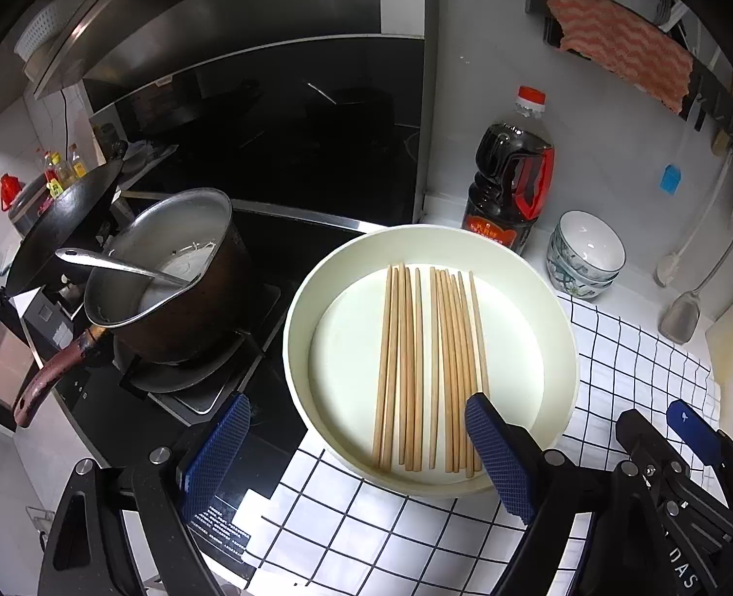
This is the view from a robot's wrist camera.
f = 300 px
**Question:** Tell me the distance between the spot at <209, 97> and the saucepan at <203, 300>. Report lengths in cm.
**Answer:** approximately 37.9 cm

**Question:** Distance from camera: which is greater, the spot at <310, 438> or the spot at <209, 97>?
**Answer:** the spot at <209, 97>

**Question:** Which of the saucepan at <203, 300> and the spot at <275, 387> is the camera farther from?
**Answer:** the spot at <275, 387>

**Question:** What's the additional depth of the spot at <414, 305> compared with the spot at <516, 503> (cm)?
**Answer:** approximately 29.0 cm

**Question:** 20 cm: is the round white dish at <560, 329> farther than that from the camera?
**Answer:** yes

